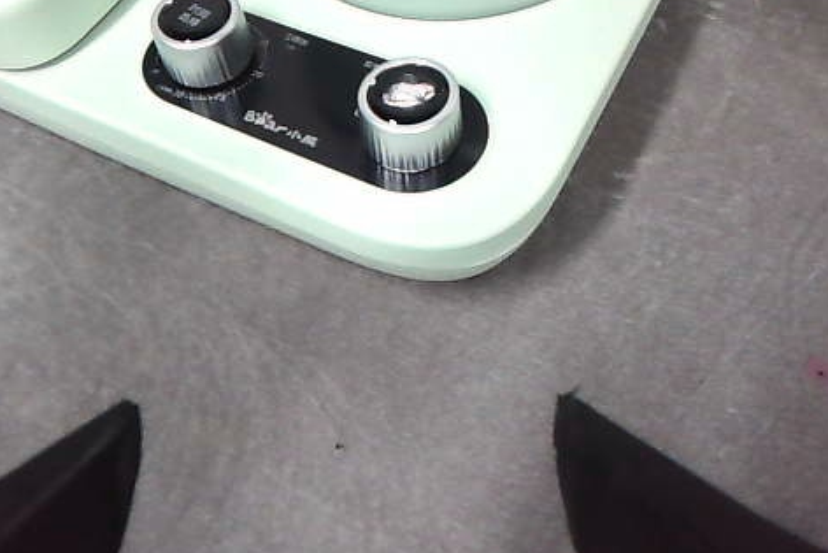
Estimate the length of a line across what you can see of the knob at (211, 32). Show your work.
Actual size ~ 3.3 cm
Edges: (159, 56), (244, 18)
Apparent size = sqrt((244 - 159)**2 + (56 - 18)**2) = 93 px
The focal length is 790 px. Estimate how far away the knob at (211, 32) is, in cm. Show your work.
Depth = focal length * actual size / apparent size = 790 * 3.3 / 93 = 28.0 cm
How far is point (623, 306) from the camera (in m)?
0.29
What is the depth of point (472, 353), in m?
0.28
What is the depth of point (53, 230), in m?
0.33
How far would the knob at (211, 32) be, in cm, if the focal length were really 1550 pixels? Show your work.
Depth = focal length * actual size / apparent size = 1550 * 3.3 / 93 = 55.0 cm
